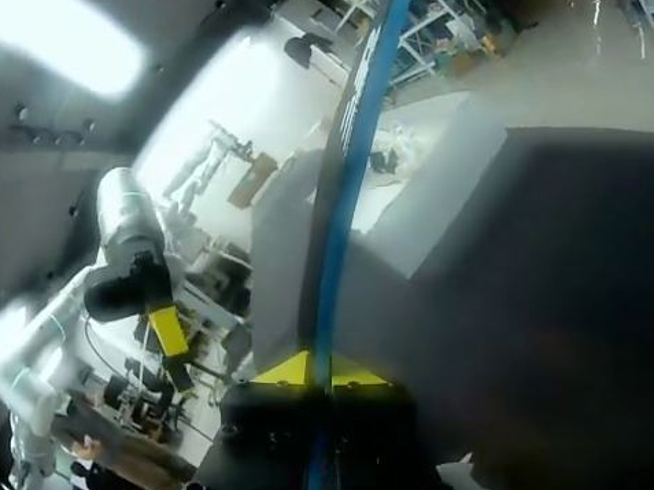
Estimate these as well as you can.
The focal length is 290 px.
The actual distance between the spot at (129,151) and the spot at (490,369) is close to 5.0 m.
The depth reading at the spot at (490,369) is 0.2 m.
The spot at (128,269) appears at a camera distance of 0.3 m.
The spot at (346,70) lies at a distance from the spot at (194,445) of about 5.8 m.
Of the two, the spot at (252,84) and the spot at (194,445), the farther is the spot at (252,84).
